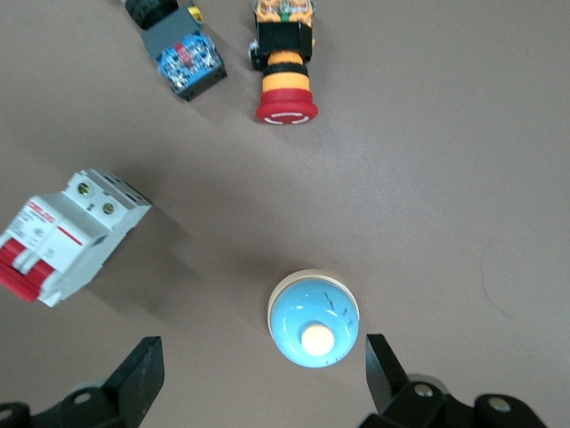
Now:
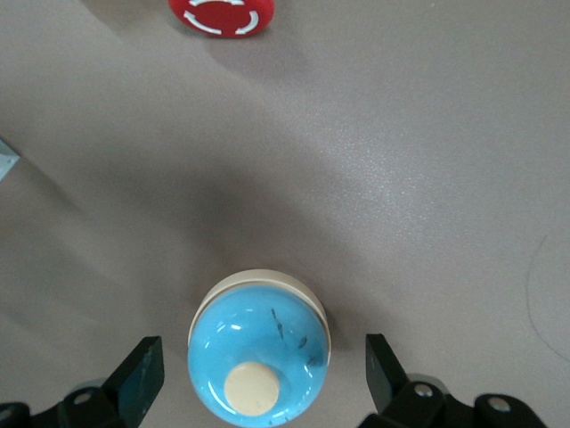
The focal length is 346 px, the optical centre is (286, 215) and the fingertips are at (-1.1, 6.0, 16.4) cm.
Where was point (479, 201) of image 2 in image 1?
[448, 218]
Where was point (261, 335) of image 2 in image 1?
[320, 308]
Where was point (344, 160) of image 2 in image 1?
[361, 197]
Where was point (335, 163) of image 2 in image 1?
[355, 199]
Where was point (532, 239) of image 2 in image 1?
[483, 240]
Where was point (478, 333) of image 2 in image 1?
[452, 303]
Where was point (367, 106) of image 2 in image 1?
[374, 162]
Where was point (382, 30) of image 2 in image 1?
[382, 114]
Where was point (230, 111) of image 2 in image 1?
[288, 169]
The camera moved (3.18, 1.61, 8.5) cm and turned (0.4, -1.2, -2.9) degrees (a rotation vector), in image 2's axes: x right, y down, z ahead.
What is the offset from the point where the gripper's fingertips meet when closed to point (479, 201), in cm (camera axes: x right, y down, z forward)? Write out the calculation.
Match in image 1: (448, 218)
Lens distortion: small
Without the rotation = (448, 218) rotated by (-0.4, 1.2, 2.9) degrees = (457, 229)
Disparity in y = 229 − 201 = 28 px
Pixels from centre = 229 − 215 = 14 px
Depth = (focal length × move down − pixels from centre × move ahead) ÷ disparity = (346 × 1.61 − 14 × 8.5) ÷ 28 = (557.06 − 119) ÷ 28 = 438.06 ÷ 28 = 15.6 cm
Right of the camera = (x − centre x) × depth ÷ focal length = (479 − 286) × 15.6 ÷ 346 = 8.7 cm
Down from the camera = (y − centre y) × depth ÷ focal length = (201 − 215) × 15.6 ÷ 346 = -0.6 cm
From the fingertips = (right, down, depth) − fingertips = (8.7, -0.6, 15.6) − (-1.1, 6.0, 16.4) = (9.8, -6.6, -0.8) cm
Would closing now pinch that exact spot? no
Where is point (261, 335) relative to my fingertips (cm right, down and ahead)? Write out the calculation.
Match in image 1: (320, 308)
Lens distortion: small
Without the rotation = (320, 308) rotated by (-0.4, 1.2, 2.9) degrees = (323, 313)
Disparity in x = 323 − 261 = 62 px
Pixels from centre = 323 − 286 = 37 px
Depth = (focal length × move right − pixels from centre × move ahead) ÷ disparity = (346 × 3.18 − 37 × 8.5) ÷ 62 = (1100.28 − 314.5) ÷ 62 = 785.78 ÷ 62 = 12.7 cm
Right of the camera = (x − centre x) × depth ÷ focal length = (261 − 286) × 12.7 ÷ 346 = -0.9 cm
Down from the camera = (y − centre y) × depth ÷ focal length = (335 − 215) × 12.7 ÷ 346 = 4.4 cm
From the fingertips = (right, down, depth) − fingertips = (-0.9, 4.4, 12.7) − (-1.1, 6.0, 16.4) = (0.2, -1.6, -3.7) cm
Would closing now pinch that exact spot? no
